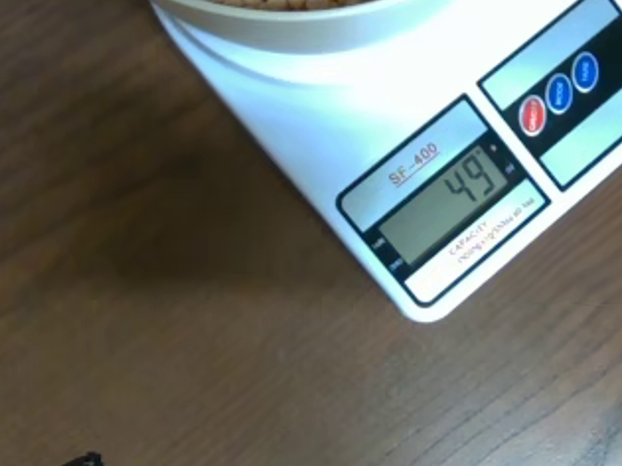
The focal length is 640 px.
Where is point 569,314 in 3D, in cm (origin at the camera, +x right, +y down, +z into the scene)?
(10.7, 3.4, 25.2)

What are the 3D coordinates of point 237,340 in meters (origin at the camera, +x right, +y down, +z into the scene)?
(-0.028, 0.044, 0.265)

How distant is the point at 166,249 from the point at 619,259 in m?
0.188

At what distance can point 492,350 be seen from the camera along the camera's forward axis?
0.253 meters

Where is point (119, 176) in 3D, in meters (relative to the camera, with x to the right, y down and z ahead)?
(-0.076, -0.022, 0.281)

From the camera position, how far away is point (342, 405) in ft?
0.841

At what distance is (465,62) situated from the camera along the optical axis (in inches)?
9.89

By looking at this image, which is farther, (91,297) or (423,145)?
(91,297)

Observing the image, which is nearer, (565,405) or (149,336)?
(565,405)

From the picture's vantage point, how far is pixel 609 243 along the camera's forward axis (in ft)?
0.838

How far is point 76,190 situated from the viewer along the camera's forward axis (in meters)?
0.282

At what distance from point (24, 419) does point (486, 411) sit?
7.19 inches

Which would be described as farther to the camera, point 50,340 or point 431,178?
point 50,340

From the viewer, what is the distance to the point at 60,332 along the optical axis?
0.273 m

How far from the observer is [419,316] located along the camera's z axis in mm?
245

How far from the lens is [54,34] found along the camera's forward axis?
0.293 m

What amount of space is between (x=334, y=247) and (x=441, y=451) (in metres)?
0.093

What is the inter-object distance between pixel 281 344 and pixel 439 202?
0.085 metres

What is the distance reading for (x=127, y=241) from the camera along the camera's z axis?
27.6 centimetres

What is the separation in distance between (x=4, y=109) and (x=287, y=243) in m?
0.128

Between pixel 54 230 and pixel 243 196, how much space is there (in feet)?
0.252
